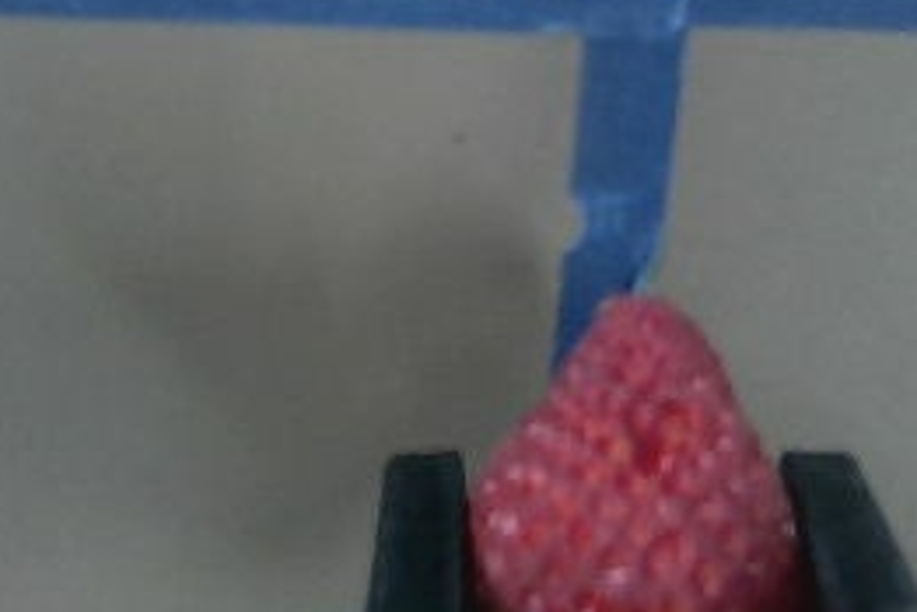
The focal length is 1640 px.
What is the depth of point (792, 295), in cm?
16.4
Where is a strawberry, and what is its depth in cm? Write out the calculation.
Pixel: (638, 575)
Endpoints: (474, 532), (789, 512)
Span in pixels = sqrt((789 - 474)^2 + (532 - 512)^2) = 316 px
Physical span ≈ 2.7 cm
Depth = focal length * physical span / span in pixels = 1640 * 2.7 / 316 = 14.0 cm
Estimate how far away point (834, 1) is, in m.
0.154
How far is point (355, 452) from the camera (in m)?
0.158
